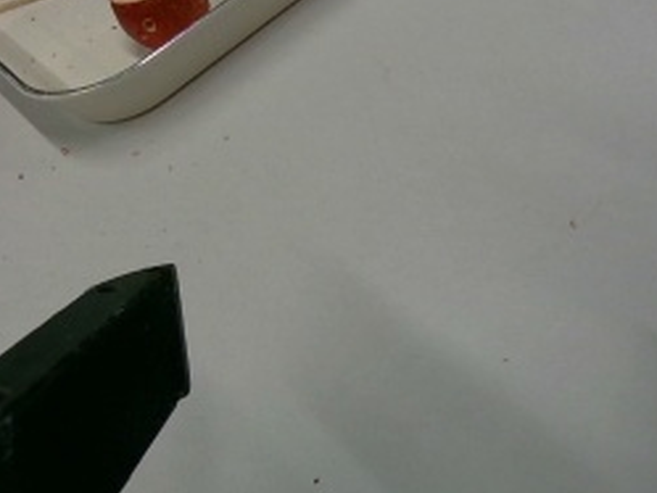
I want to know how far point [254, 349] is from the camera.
Looks like 132 mm.
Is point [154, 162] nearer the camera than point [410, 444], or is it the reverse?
I'd say point [410, 444].
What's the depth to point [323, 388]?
It's about 122 mm away.
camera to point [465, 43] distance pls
It's 170 mm away.
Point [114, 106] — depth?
185 mm from the camera.
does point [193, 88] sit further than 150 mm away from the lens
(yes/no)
Yes
